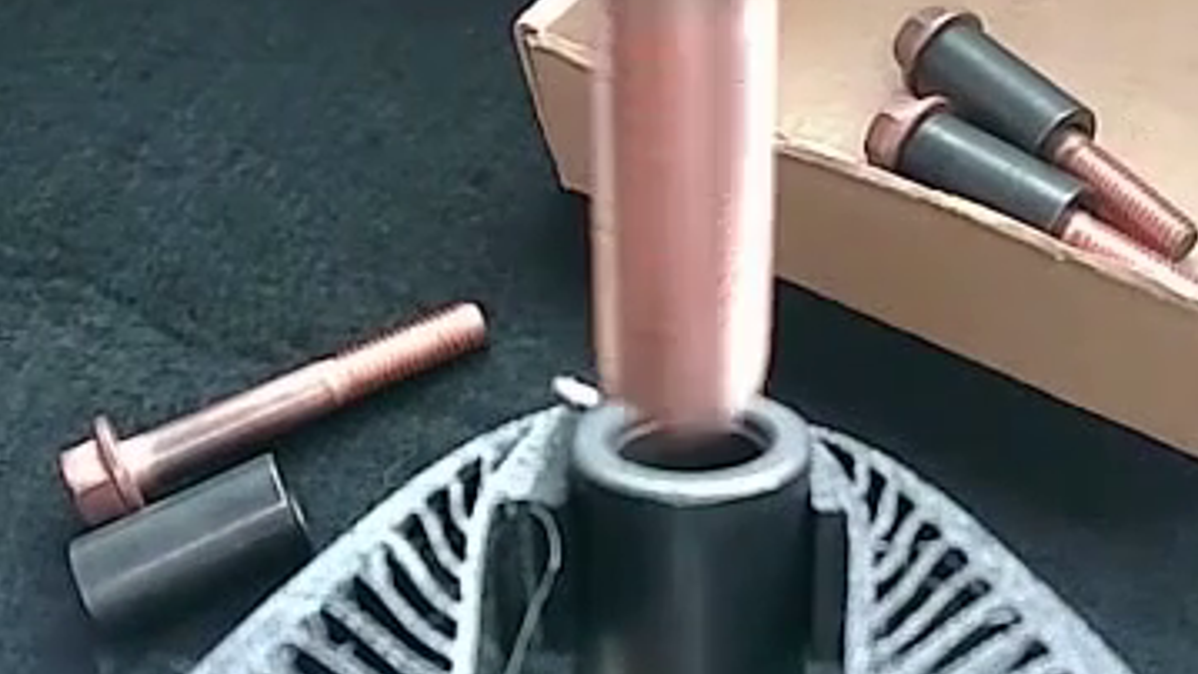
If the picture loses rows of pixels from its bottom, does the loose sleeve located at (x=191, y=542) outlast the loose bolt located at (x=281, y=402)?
no
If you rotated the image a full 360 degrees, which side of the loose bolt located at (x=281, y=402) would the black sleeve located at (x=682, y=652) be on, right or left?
right
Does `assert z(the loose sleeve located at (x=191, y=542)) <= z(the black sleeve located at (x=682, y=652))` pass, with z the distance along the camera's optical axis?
no
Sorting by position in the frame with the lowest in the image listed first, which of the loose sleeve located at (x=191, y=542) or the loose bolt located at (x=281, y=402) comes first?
the loose sleeve
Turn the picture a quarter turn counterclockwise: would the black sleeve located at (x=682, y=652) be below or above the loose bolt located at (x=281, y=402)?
above
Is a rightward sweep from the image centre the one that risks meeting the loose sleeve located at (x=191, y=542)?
no
